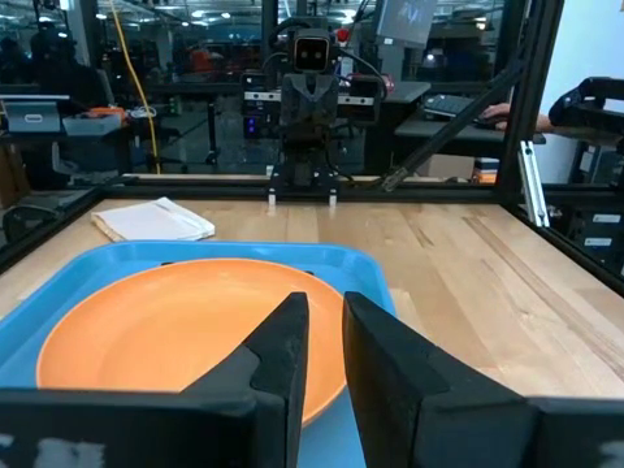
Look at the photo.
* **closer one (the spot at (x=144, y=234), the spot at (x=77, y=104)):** spot at (x=144, y=234)
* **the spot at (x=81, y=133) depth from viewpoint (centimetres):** 174.8
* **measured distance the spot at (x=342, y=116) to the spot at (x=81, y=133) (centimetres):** 158.0
